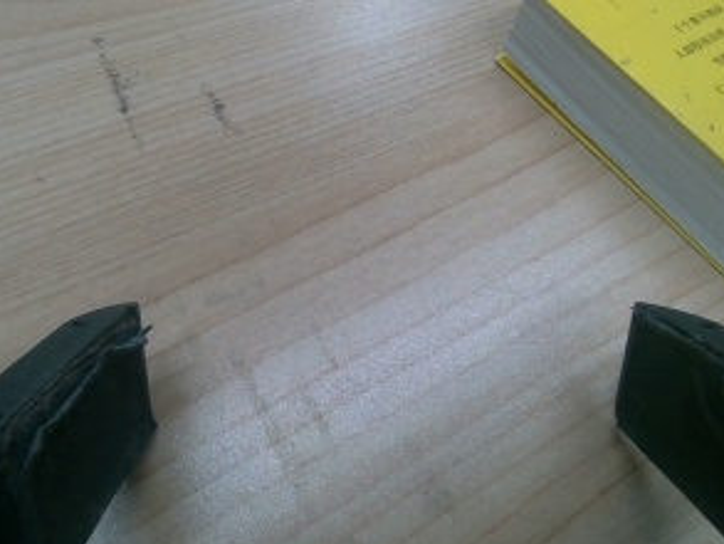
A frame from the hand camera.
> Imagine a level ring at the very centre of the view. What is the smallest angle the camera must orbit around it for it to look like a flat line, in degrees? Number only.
62
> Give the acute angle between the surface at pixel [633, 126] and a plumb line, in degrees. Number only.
2
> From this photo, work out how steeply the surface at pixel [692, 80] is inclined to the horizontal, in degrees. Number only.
3
